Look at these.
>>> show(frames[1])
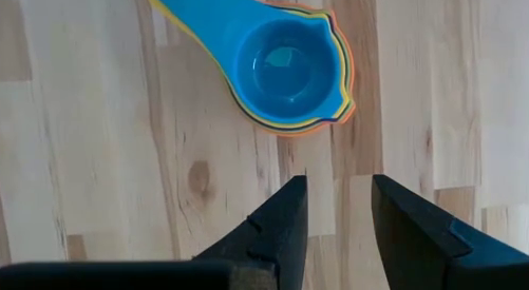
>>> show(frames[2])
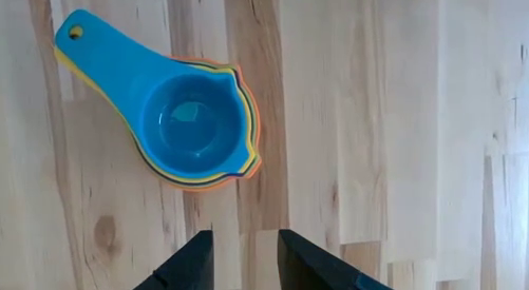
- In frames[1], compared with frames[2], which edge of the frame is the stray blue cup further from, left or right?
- left
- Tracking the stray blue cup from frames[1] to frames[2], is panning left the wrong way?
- no
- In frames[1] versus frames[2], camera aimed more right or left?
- left
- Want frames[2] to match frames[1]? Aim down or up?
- down
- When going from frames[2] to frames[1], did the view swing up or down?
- down
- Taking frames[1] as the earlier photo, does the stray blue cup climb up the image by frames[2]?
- no
